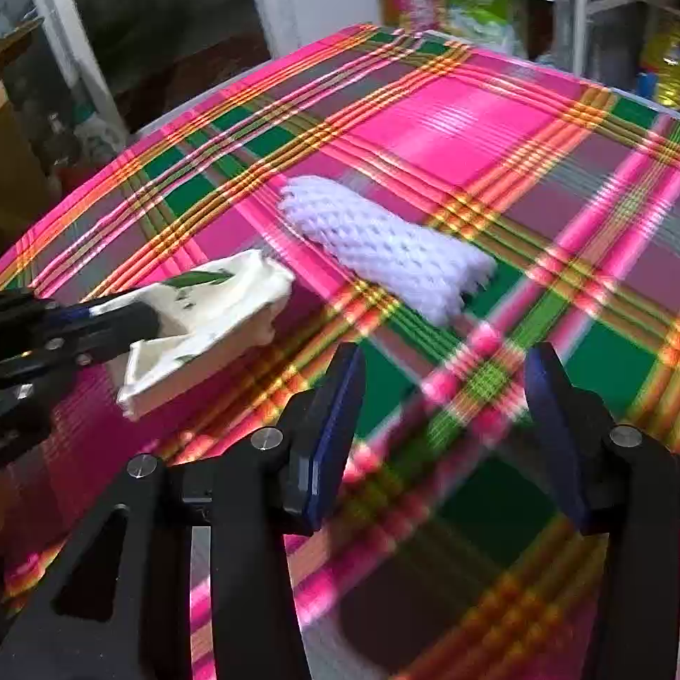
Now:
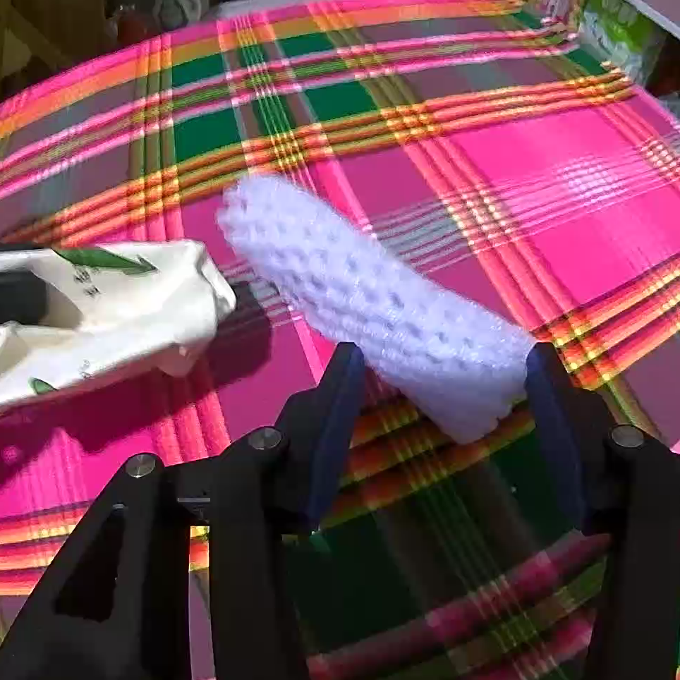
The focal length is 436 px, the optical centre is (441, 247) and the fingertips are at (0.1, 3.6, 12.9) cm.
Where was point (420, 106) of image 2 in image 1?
[323, 123]
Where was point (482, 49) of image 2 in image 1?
[355, 71]
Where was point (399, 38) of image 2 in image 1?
[295, 88]
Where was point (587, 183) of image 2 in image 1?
[450, 123]
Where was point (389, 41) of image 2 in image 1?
[289, 93]
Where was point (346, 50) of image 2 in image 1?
[262, 110]
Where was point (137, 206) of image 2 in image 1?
[161, 251]
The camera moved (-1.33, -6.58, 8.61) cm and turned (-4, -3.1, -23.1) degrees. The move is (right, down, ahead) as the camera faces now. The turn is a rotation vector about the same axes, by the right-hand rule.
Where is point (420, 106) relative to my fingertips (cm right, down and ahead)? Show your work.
Match in image 1: (323, 123)
Lens distortion: too large to triangulate
Estimated depth ≈ 23.3 cm
Right of the camera ≈ -1.2 cm
Down from the camera ≈ -7.8 cm
From the fingertips = (right, down, depth) − fingertips = (-1.2, -7.8, 23.3) − (0.1, 3.6, 12.9) = (-1.3, -11.4, 10.4) cm
If I closed now, would that point be between the fingertips? no
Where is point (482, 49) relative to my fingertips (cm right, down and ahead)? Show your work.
Match in image 1: (355, 71)
Lens distortion: too large to triangulate
Estimated depth ≈ 28.6 cm
Right of the camera ≈ 2.9 cm
Down from the camera ≈ -14.1 cm
From the fingertips = (right, down, depth) − fingertips = (2.9, -14.1, 28.6) − (0.1, 3.6, 12.9) = (2.8, -17.7, 15.7) cm
If I closed now, would that point be between the fingertips? no
